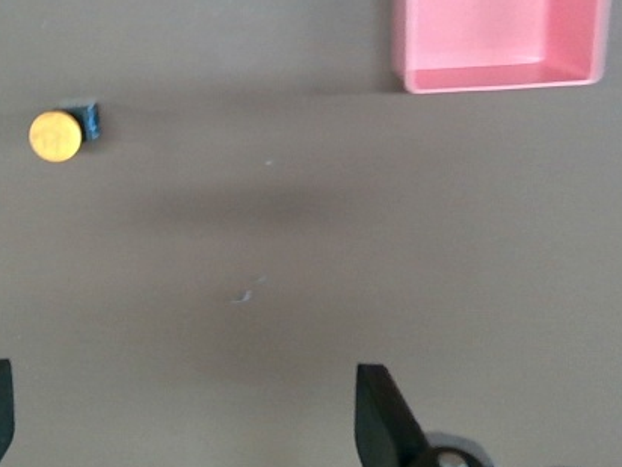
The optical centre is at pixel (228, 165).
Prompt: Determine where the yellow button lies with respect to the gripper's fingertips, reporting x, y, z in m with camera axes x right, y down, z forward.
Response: (-0.121, -0.087, 0.280)

